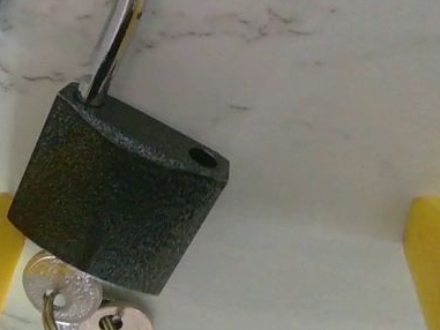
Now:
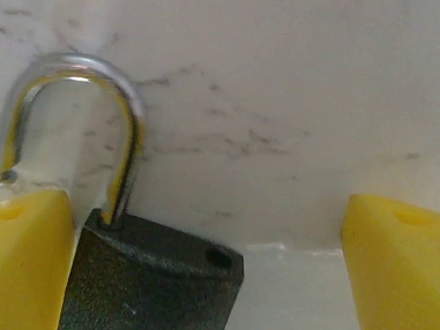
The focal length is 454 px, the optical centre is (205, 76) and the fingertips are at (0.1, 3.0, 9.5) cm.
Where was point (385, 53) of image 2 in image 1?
out of view
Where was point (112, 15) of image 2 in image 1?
out of view
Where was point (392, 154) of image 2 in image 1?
[429, 32]
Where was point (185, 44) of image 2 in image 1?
out of view
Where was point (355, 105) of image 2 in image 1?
out of view
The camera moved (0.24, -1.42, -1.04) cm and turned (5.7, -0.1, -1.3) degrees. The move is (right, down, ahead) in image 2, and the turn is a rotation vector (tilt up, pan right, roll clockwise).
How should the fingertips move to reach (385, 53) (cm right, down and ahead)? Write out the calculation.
Same point in image 1: out of view, so can't triangulate
Depth: about 8.4 cm
Right of the camera = (x - centre x) * depth / focal length = (385 - 205) * 8.4 / 454 = 3.3 cm
Down from the camera = (y - centre y) * depth / focal length = (53 - 76) * 8.4 / 454 = -0.4 cm
Offset = (right, down, depth) - fingertips = (3.3, -0.4, 8.4) - (0.1, 3.0, 9.5) = (3.2, -3.4, -1.1) cm
Would closing now pinch that exact spot? no
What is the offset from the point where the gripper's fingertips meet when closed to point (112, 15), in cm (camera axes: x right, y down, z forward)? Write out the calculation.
Same point in image 1: out of view, so can't triangulate
Depth: about 8.3 cm
Right of the camera = (x - centre x) * depth / focal length = (112 - 205) * 8.3 / 454 = -1.7 cm
Down from the camera = (y - centre y) * depth / focal length = (15 - 76) * 8.3 / 454 = -1.1 cm
Offset = (right, down, depth) - fingertips = (-1.7, -1.1, 8.3) - (0.1, 3.0, 9.5) = (-1.8, -4.1, -1.2) cm
Would closing now pinch that exact spot? no
